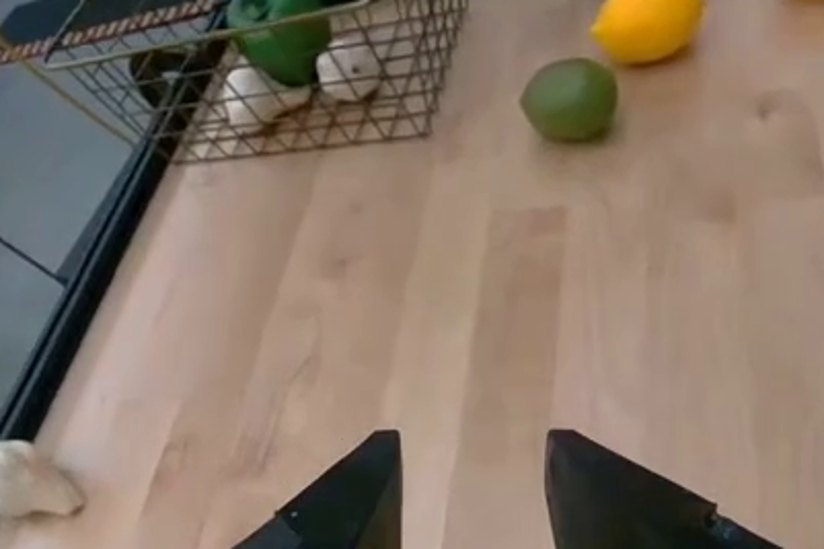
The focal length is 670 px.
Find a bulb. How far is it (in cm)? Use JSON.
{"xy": [23, 486], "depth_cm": 39.1}
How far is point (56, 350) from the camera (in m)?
0.475
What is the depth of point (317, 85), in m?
0.542
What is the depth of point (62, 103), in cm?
262.8
